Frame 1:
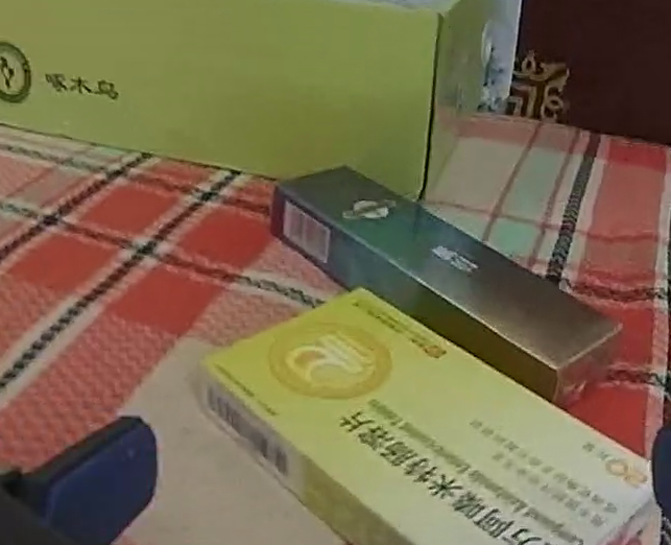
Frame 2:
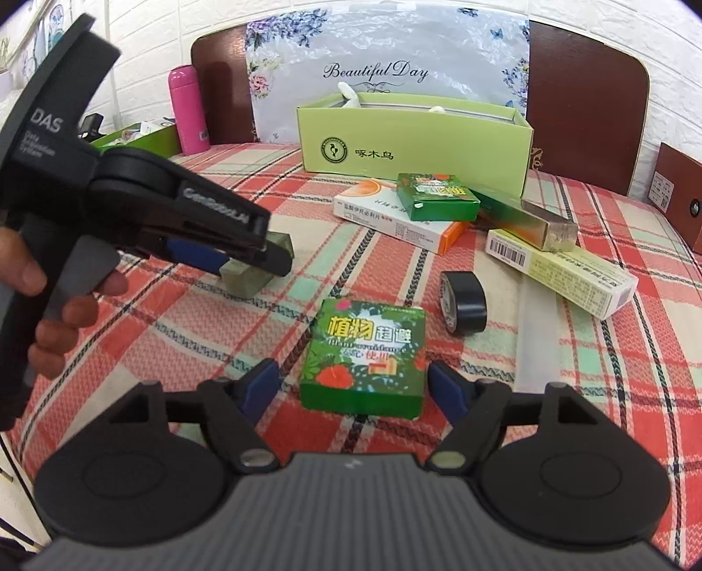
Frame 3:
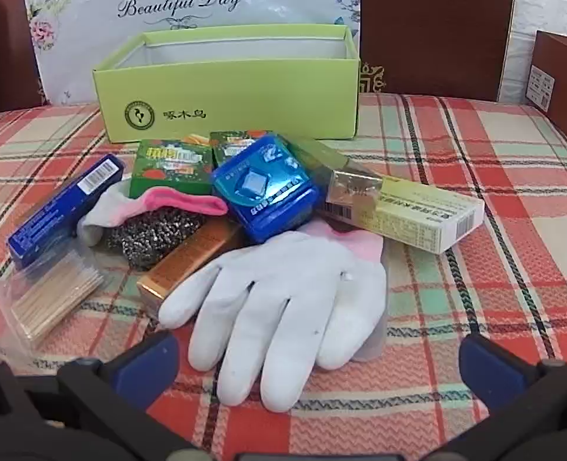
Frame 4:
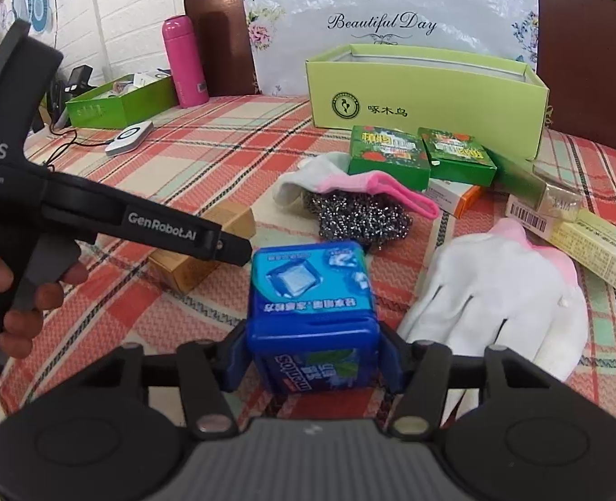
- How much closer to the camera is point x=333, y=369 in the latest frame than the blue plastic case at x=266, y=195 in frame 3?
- 160 mm.
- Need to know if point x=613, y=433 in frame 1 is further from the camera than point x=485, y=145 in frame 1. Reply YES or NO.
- NO.
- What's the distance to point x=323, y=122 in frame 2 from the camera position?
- Around 359 mm.
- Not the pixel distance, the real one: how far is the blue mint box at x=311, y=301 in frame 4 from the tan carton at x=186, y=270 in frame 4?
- Around 121 mm.
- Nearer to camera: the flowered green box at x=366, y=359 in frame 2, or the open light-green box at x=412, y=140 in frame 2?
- The flowered green box.
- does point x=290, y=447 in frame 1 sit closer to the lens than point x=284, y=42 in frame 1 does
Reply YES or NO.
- YES.
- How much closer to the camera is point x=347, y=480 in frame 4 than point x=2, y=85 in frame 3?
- 553 mm.
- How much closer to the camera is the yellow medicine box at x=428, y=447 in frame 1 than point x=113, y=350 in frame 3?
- 55 mm.
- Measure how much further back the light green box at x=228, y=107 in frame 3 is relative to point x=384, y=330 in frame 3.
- Around 174 mm.
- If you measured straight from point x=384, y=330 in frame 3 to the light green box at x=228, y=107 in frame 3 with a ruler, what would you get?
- Around 282 mm.
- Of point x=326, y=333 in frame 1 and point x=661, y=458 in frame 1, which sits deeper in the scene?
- Point x=326, y=333 in frame 1.
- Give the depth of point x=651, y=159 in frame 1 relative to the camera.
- Around 399 mm.
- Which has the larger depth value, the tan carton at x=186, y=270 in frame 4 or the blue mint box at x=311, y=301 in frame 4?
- The tan carton.
